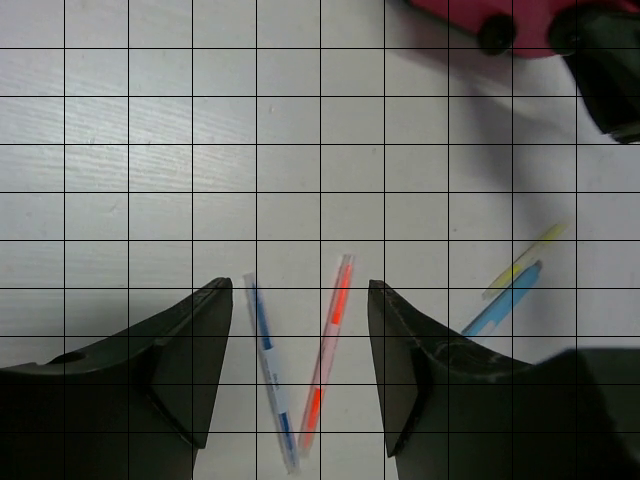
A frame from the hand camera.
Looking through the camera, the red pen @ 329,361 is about 29.6 centimetres away.
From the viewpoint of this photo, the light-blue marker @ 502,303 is 38.6 centimetres away.
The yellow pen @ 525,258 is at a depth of 41.1 centimetres.
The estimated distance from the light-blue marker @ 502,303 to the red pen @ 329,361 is 19.9 centimetres.
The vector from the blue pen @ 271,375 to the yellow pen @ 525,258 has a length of 29.9 centimetres.
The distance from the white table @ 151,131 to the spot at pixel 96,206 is 5.4 centimetres.
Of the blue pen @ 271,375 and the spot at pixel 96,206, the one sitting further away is the blue pen @ 271,375.
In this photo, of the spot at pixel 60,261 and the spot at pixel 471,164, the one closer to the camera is the spot at pixel 60,261.
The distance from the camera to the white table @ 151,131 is 23.1 centimetres.
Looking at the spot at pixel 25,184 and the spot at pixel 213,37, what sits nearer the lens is the spot at pixel 25,184.
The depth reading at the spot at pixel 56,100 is 20.7 centimetres.
